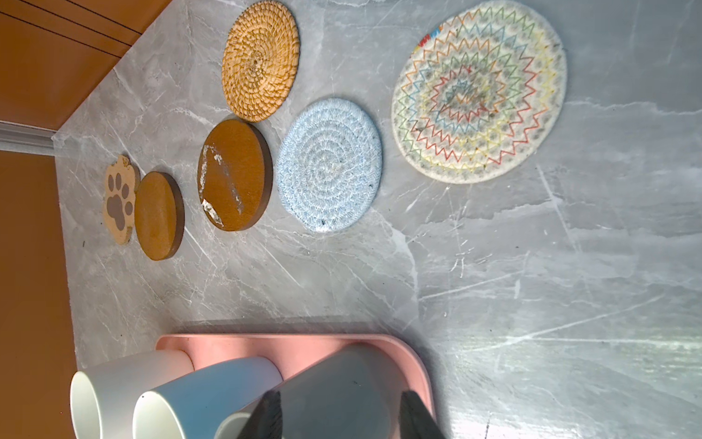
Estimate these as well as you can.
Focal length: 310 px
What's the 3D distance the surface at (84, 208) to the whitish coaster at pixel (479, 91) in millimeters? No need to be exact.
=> I get 677 millimetres.
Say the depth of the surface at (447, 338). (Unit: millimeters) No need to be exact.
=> I'd say 219 millimetres.
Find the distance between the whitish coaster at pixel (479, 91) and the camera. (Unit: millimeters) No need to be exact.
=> It's about 201 millimetres away.
